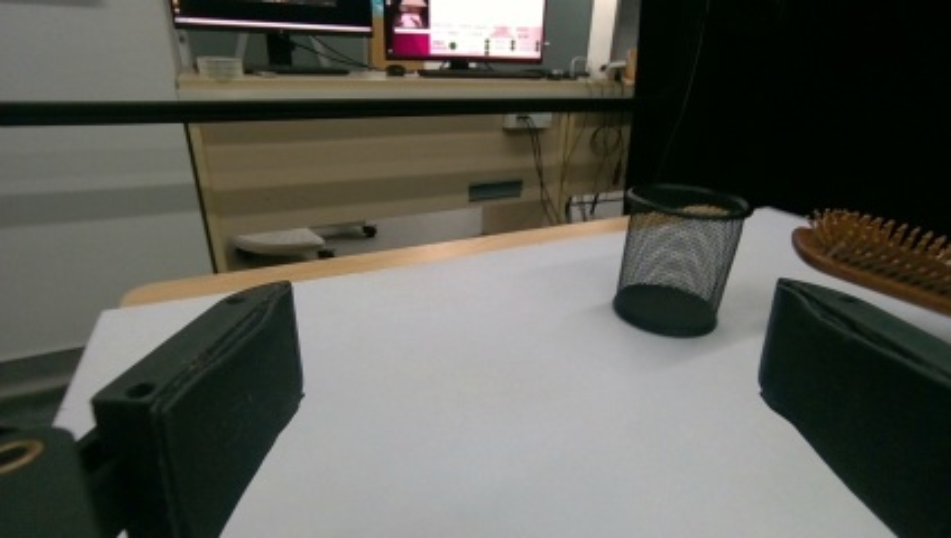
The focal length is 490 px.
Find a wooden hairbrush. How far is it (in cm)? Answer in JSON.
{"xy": [875, 252], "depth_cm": 34.4}
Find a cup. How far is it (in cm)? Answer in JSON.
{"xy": [685, 220], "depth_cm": 33.6}
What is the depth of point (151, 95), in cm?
115.4
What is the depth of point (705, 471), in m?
0.249
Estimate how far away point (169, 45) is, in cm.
113.4
